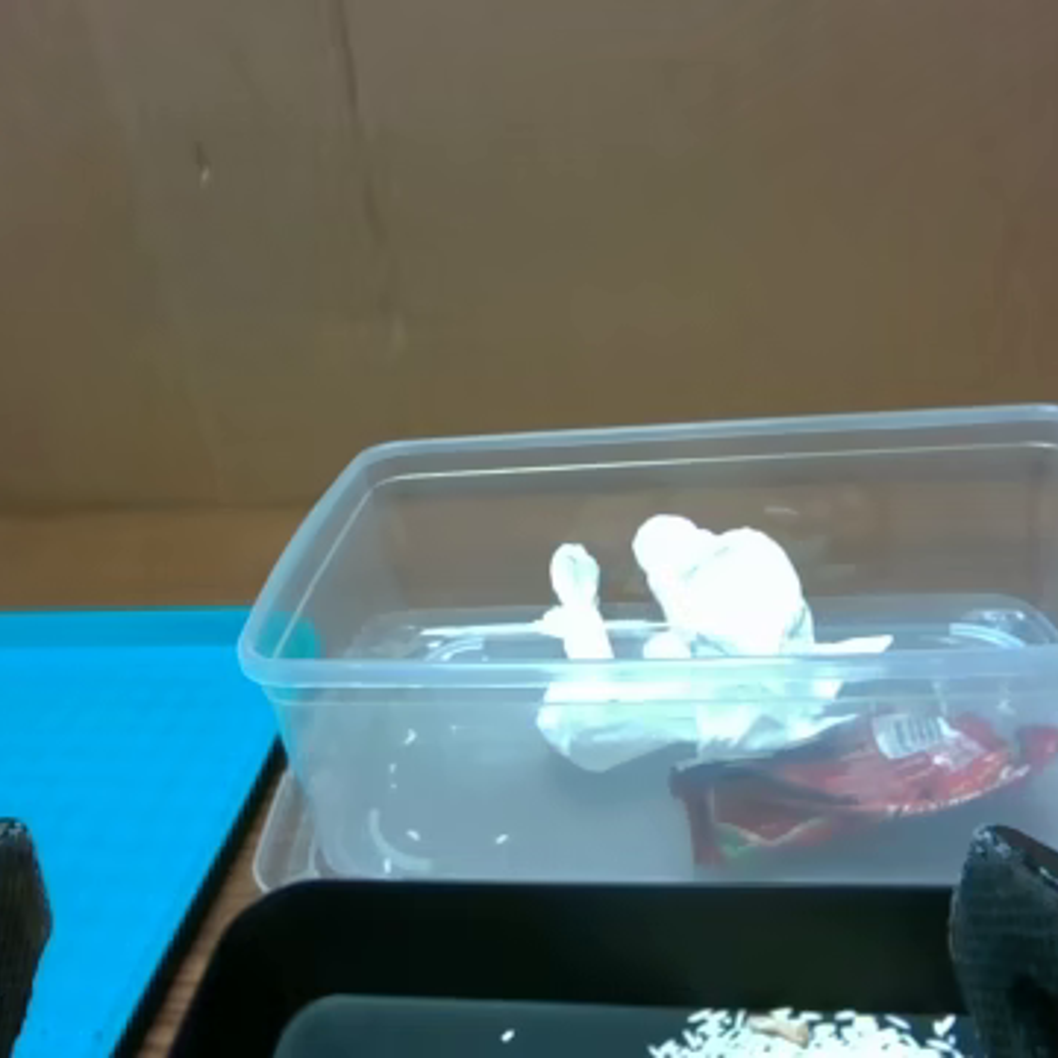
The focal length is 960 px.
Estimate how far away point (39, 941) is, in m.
0.096
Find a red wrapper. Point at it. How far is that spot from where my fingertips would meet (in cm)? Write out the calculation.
Where the fingertips would meet: at (492, 875), depth ≈ 9.5 cm
Red wrapper: at (897, 765), depth ≈ 27.8 cm
Forward = object depth - fingertip depth = 27.8 - 9.5 = 18.3 cm
Right of the fingertips ≈ 11.8 cm
Down from the fingertips ≈ 3.6 cm
Distance = sqrt(forward^2 + right^2 + down^2) = sqrt(18.3^2 + 11.8^2 + 3.6^2) = 22.1 cm
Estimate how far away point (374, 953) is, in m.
0.291
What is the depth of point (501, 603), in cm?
47.4
